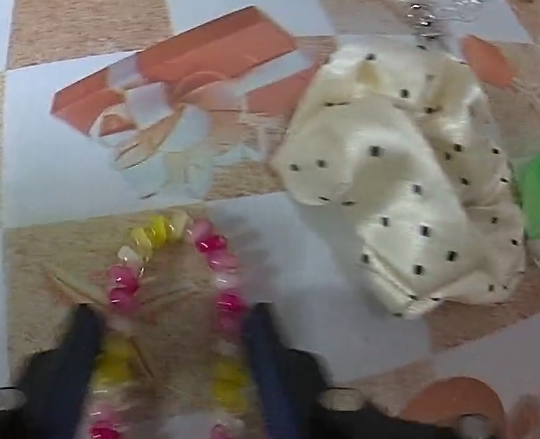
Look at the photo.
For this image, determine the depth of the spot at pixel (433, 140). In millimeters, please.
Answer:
118 millimeters
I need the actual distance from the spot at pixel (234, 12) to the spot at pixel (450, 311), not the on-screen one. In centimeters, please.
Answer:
14.1 centimeters
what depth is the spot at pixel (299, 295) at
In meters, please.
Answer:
0.137 meters
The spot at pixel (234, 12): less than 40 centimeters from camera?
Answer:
Yep
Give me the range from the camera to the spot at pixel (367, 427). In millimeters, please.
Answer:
76 millimeters
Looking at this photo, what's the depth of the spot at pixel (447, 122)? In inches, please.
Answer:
4.6 inches
